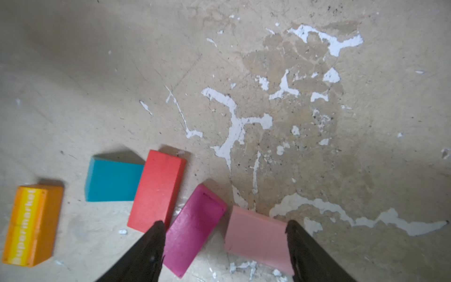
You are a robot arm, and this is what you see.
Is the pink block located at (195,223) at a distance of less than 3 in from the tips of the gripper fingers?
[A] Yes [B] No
A
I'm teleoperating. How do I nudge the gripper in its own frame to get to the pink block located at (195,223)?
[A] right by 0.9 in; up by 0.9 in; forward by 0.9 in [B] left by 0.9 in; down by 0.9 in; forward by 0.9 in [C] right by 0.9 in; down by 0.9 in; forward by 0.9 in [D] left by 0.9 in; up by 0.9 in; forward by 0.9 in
B
